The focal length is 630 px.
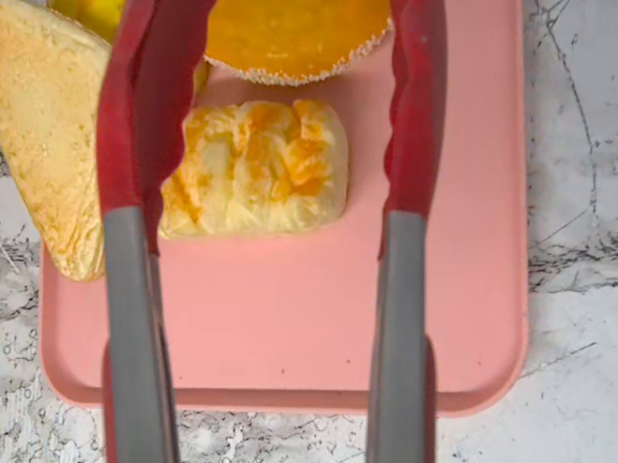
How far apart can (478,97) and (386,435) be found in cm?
25.0

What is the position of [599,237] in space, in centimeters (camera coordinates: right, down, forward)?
(12.7, 0.5, 28.5)

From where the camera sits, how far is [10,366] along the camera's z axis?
1.244 ft

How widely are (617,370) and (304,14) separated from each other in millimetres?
199

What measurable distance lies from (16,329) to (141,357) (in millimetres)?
333

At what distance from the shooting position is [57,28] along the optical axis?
329 millimetres

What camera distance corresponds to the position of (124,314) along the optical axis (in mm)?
95

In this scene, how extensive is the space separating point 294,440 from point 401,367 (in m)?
0.236

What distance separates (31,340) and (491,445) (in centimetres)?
27.5

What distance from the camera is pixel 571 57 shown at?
0.305 meters

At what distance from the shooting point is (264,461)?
0.314 meters

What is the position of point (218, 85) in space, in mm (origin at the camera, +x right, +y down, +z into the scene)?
(-51, -72, 359)

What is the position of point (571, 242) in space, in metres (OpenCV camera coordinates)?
(0.116, 0.007, 0.289)

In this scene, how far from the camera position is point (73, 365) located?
359mm

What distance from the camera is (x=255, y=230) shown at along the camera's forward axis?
0.305 metres

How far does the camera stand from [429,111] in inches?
4.54

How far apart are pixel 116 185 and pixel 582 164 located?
24.3 centimetres

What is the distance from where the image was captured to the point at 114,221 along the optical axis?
0.337 feet
